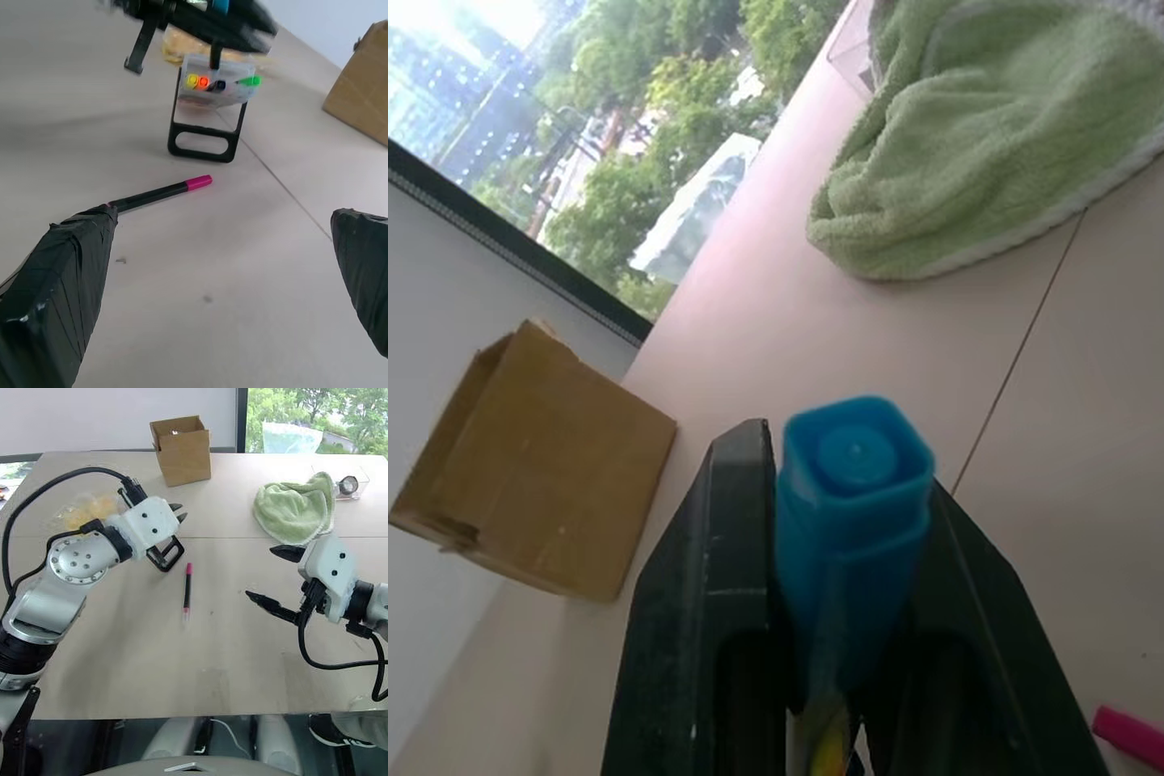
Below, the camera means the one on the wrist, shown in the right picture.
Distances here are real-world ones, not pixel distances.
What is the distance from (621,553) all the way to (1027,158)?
1.078 feet

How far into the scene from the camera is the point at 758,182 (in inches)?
25.71

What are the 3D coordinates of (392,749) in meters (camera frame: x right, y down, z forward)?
(-0.356, 0.338, 0.566)

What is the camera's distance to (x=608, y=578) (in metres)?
0.41

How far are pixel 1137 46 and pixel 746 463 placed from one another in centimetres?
26.0

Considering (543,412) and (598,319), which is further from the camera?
(598,319)

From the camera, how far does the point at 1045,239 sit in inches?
10.46

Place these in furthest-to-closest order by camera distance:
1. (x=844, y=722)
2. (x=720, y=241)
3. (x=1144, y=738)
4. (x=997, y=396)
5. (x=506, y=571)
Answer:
(x=720, y=241)
(x=506, y=571)
(x=997, y=396)
(x=1144, y=738)
(x=844, y=722)

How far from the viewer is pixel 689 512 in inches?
2.76

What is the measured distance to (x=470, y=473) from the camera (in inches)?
14.41

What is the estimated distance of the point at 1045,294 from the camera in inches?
9.91

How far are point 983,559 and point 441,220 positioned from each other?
0.87 m

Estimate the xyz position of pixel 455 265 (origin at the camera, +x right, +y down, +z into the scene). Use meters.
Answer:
(-0.407, -0.155, 0.783)

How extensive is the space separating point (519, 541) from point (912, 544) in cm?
37.1

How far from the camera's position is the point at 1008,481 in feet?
0.73

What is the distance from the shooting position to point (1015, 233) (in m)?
0.28

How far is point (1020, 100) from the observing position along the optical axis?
0.29 m

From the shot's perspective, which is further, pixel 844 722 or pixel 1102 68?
pixel 1102 68

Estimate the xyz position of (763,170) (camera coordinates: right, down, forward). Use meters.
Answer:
(-0.013, -0.224, 0.657)

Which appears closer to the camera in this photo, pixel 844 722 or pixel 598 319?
pixel 844 722

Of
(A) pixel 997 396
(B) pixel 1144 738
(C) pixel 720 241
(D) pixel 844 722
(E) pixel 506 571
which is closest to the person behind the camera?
(D) pixel 844 722

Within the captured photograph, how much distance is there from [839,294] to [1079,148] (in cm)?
14.6
